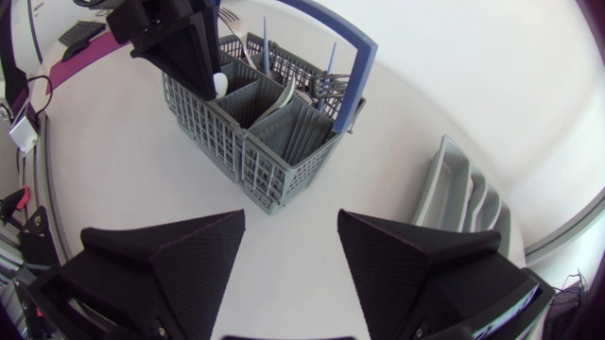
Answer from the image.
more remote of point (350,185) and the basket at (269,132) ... point (350,185)
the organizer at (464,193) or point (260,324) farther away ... organizer at (464,193)
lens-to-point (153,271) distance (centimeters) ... 3.8
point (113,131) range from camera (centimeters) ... 26.9
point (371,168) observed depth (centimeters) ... 34.6
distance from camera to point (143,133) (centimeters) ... 28.3
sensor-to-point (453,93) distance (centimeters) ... 51.6
